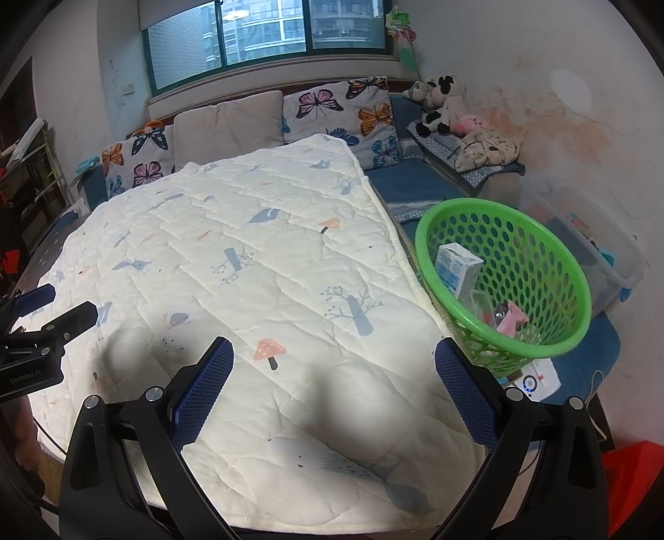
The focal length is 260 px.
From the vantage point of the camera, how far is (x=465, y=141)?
2.935 ft

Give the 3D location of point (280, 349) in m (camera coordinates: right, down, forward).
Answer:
(-0.045, 0.068, 0.202)

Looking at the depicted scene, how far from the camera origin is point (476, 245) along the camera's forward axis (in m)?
0.389

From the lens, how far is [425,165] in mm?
1204

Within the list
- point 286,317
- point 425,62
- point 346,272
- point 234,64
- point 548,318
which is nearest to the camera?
point 286,317

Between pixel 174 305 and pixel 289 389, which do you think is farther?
pixel 174 305

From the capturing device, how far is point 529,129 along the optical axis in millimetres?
684

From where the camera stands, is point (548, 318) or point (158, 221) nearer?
point (548, 318)

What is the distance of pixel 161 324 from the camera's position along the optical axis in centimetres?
22.4

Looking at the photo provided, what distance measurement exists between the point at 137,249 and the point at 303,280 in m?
0.301

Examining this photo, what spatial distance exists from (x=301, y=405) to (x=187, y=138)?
1308 mm

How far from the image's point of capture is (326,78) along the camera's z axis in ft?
5.091

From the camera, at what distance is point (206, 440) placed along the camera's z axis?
14.3 cm

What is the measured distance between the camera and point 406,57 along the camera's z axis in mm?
1167

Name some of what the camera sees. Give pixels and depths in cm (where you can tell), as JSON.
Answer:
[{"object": "clear plastic bin", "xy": [581, 233]}, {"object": "green perforated basket", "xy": [535, 266], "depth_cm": 32.5}, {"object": "cream quilt", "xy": [249, 266], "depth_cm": 27.9}, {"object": "pink scrap", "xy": [513, 320], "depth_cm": 32.5}]

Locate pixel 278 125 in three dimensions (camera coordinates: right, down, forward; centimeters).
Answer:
(-26.0, -66.9, 105.2)

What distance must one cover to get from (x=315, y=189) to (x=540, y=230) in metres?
0.376

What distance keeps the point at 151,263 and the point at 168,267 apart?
0.044 m
